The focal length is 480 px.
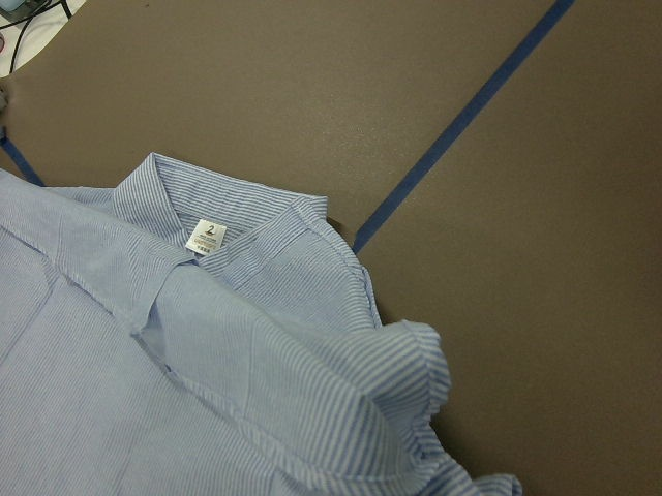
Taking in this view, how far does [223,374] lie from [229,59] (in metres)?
0.261

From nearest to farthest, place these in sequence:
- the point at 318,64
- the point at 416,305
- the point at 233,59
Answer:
the point at 416,305, the point at 318,64, the point at 233,59

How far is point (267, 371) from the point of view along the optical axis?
0.230m

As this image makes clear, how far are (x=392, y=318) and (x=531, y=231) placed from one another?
0.093m

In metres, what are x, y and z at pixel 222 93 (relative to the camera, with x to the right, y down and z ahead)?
(-0.087, -0.122, 0.382)

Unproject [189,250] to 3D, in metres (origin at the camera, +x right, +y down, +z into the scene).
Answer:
(-0.101, 0.003, 0.340)

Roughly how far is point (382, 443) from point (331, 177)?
184 mm

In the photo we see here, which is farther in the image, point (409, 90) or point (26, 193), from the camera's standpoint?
point (26, 193)

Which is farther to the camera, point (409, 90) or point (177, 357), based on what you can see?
point (409, 90)

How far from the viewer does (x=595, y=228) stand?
0.860 feet

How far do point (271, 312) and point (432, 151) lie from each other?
14.5 cm

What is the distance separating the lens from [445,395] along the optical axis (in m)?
0.202

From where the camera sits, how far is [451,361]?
264 mm

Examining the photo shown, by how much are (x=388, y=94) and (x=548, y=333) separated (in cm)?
18.7

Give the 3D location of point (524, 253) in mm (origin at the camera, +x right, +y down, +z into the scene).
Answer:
(108, 4, 270)

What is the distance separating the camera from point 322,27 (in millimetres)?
370

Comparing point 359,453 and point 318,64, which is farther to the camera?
point 318,64

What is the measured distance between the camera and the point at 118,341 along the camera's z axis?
337mm

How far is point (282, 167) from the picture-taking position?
1.122 feet

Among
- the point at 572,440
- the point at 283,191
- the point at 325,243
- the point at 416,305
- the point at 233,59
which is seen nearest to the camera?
the point at 572,440

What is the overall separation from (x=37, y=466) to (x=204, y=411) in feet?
0.473

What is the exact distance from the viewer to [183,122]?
386 millimetres

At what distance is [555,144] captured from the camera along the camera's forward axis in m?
0.284
